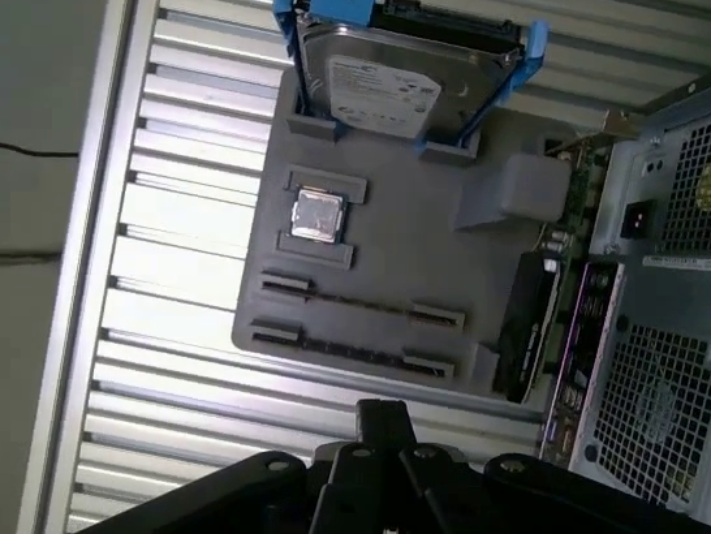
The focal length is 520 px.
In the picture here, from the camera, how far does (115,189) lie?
36.8 cm

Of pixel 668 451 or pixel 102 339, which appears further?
pixel 102 339

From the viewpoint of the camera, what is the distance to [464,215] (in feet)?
1.141

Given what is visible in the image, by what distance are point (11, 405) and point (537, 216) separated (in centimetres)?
132.0

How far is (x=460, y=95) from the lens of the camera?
266mm

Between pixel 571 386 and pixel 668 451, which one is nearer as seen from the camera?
pixel 668 451

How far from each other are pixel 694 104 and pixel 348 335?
254mm

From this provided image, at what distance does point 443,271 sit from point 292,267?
0.107 m

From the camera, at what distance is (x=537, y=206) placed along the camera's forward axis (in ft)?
0.773

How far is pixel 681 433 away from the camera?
24.7 centimetres

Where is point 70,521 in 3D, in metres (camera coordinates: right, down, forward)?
(-0.214, 0.192, 0.374)

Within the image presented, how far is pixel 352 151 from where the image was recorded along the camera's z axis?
0.365m

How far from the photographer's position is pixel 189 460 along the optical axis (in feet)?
1.237

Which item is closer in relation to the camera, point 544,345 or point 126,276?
point 544,345

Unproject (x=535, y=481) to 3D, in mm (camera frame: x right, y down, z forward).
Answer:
(37, 43, 103)

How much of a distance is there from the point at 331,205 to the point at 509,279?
138mm

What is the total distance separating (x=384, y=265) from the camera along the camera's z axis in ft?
1.208

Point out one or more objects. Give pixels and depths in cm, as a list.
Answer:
- ram (352, 348): 36.8 cm
